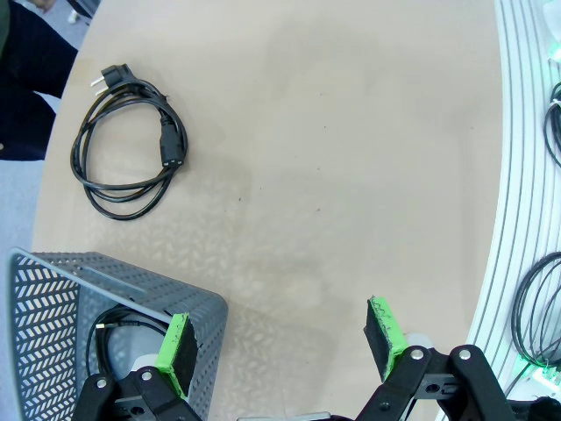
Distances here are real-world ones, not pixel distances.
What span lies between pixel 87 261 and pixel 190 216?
4.99 inches

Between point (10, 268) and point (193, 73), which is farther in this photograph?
point (193, 73)

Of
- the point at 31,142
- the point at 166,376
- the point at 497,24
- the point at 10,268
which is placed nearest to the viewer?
the point at 166,376

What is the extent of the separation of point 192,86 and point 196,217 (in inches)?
6.15

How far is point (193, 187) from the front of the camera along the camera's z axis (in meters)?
0.343

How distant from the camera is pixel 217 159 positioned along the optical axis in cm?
34.1

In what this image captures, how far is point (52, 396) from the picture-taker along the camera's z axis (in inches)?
11.66

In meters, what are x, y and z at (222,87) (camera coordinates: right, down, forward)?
(-0.066, -0.147, 0.342)

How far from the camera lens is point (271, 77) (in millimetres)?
337

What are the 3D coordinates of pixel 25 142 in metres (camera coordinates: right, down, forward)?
(-0.625, -0.177, 0.587)

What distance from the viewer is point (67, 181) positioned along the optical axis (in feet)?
1.185

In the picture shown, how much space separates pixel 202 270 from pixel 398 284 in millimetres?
214

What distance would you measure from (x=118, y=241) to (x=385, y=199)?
12.28 inches

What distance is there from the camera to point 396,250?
0.320 metres

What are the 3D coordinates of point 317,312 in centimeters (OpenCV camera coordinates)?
(4.1, 10.5, 32.6)

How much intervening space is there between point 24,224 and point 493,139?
6.393 feet

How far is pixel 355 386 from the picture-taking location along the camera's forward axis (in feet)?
1.049

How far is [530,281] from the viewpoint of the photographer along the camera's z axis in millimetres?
300

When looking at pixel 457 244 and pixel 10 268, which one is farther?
pixel 457 244

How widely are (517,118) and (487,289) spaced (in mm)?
216

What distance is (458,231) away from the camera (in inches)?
12.33

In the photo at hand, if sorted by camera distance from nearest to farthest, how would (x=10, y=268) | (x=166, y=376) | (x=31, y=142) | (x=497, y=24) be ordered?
(x=166, y=376), (x=10, y=268), (x=497, y=24), (x=31, y=142)

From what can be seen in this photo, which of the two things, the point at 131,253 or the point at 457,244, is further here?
the point at 131,253
